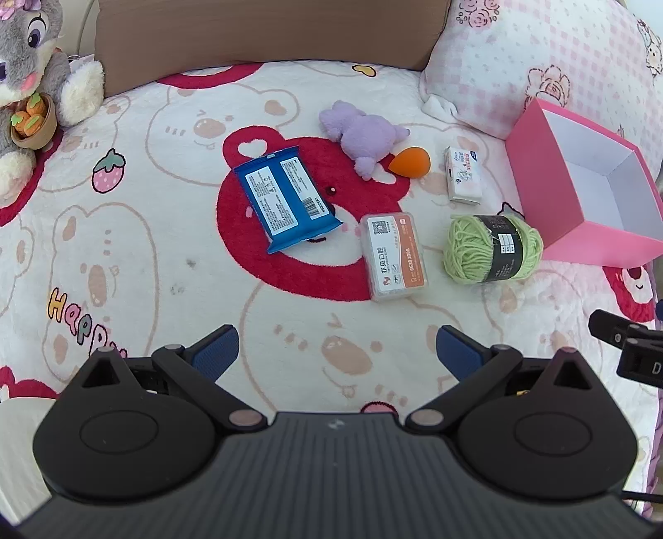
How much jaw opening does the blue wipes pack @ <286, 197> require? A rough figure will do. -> 8 centimeters.
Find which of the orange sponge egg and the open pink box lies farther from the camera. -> The orange sponge egg.
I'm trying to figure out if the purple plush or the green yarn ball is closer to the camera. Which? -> The green yarn ball.
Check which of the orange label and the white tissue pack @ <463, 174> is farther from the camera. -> The white tissue pack.
